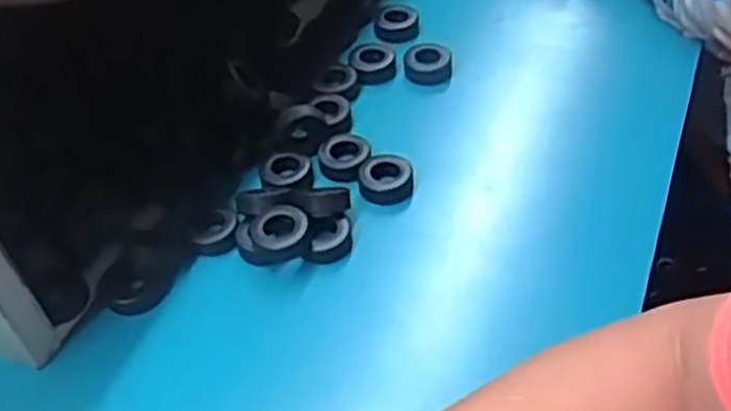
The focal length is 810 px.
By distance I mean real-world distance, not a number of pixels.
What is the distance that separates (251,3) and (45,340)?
1.175ft

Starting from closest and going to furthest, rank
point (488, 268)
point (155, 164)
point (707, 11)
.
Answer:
point (488, 268), point (155, 164), point (707, 11)

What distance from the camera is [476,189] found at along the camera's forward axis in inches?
22.64

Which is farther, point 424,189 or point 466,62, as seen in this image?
point 466,62

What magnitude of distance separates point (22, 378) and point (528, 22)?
489mm

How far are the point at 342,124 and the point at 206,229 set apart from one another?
0.442 ft

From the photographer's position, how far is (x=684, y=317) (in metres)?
0.382

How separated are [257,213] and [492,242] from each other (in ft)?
0.509

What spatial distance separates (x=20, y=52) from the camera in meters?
0.567

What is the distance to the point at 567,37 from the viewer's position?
71.2 cm

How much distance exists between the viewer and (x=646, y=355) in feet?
1.192

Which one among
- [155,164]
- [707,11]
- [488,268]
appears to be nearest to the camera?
[488,268]

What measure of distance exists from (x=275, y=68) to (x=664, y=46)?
0.329 m

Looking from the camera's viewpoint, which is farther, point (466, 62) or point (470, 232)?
point (466, 62)

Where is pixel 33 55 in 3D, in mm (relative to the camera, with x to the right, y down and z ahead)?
(-231, -103, 576)

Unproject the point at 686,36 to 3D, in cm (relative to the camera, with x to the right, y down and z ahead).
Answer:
(26.7, -14.0, 69.5)

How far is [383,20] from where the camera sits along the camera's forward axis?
72.2 cm

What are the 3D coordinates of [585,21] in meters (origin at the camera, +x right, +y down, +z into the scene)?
(0.190, -0.157, 0.720)

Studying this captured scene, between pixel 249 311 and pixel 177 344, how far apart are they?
50 mm

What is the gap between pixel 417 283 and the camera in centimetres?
51.7

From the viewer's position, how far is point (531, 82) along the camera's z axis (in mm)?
677

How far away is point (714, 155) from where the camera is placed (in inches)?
32.33

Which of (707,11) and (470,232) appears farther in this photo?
(707,11)
